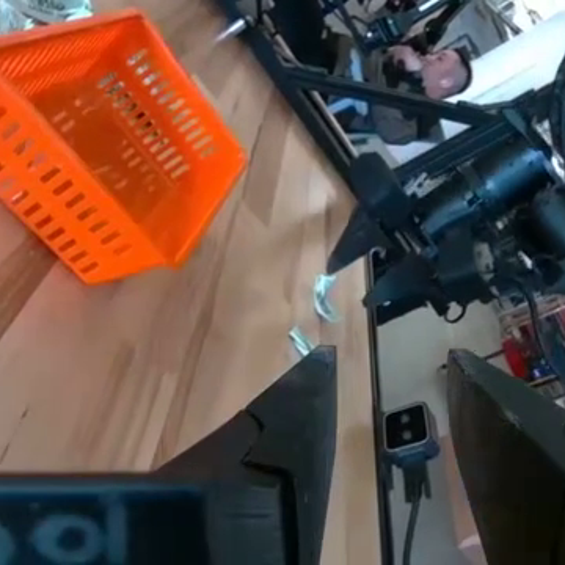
Q1. how far forward must the claw go to be level with the shallow orange plastic basket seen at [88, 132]
(in m)
A1. about 0.223 metres

Q2. Which way is the shallow orange plastic basket from the gripper, left or right?
A2. left

